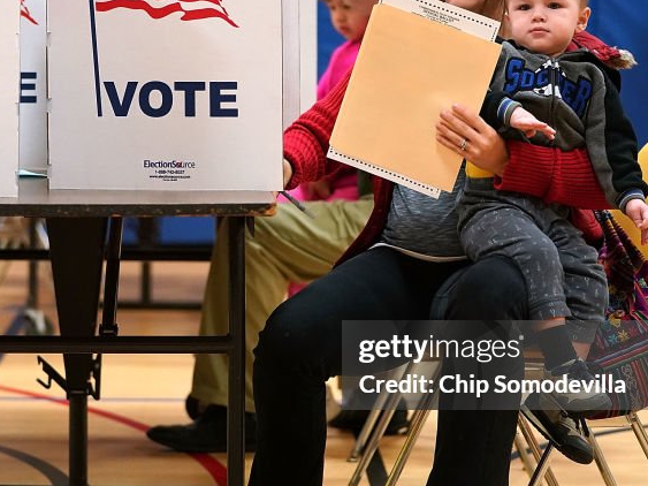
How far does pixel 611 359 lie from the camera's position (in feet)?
15.8

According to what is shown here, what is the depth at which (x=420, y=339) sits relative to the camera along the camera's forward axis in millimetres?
4936

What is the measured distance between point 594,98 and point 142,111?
2.66 ft

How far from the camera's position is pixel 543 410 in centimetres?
474

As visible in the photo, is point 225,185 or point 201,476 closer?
point 225,185

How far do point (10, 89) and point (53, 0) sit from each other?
20 centimetres

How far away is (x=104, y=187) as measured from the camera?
4680 millimetres

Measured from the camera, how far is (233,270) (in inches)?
185

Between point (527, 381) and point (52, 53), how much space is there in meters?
1.01

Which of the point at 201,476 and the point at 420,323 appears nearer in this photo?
the point at 420,323

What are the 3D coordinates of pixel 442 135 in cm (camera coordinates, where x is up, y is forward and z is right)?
(19, 466, 21)

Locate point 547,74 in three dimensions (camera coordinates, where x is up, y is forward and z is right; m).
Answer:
(0.30, 4.80, 0.40)

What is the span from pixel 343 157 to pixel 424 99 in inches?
6.8

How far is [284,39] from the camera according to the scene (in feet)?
19.9

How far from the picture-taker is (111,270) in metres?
6.11

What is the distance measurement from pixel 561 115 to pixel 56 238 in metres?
1.33

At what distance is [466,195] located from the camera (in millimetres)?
4977

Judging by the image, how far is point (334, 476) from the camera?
6.59 meters

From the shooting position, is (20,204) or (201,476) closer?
(20,204)

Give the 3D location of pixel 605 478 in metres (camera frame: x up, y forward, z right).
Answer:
(-0.49, 5.59, 0.59)

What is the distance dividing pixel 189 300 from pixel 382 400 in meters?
5.67
